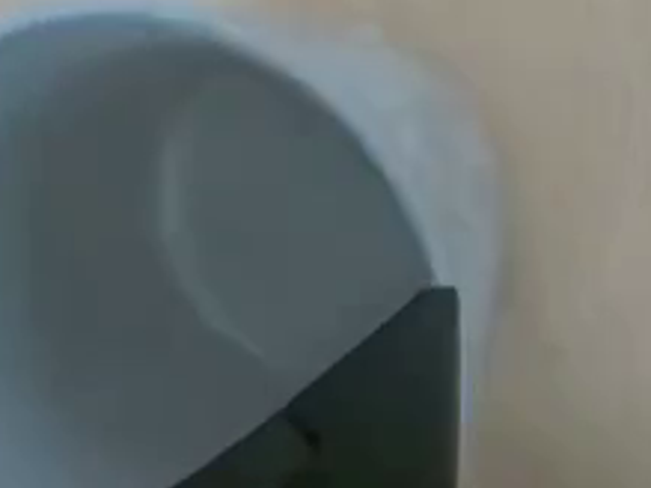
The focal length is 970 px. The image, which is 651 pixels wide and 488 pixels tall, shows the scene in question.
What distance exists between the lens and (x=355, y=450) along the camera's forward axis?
0.07 meters

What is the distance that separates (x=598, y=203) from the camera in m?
0.21

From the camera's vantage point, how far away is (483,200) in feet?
0.68

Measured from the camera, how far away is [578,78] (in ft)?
0.68

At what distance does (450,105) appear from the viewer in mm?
217

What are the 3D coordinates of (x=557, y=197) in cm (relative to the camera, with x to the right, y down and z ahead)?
(5.3, -1.0, 21.7)

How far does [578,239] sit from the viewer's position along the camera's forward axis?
0.22 metres

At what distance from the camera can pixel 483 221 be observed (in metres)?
0.20

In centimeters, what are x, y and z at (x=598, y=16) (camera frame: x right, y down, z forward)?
(6.0, -5.0, 20.3)

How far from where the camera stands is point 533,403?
9.11 inches

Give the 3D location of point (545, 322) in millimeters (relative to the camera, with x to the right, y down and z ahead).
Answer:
(52, 19, 225)

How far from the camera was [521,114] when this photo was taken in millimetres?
215
